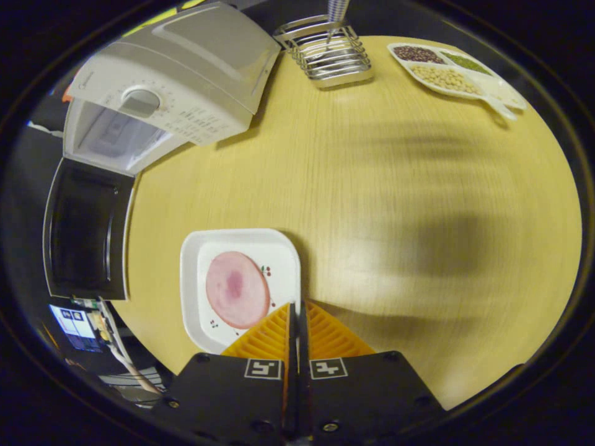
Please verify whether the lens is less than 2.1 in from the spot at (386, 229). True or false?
false
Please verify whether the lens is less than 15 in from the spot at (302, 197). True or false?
true
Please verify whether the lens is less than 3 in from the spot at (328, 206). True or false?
false
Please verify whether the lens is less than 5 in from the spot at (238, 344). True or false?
true
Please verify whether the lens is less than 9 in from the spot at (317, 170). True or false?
true
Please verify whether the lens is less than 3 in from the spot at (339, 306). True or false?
false
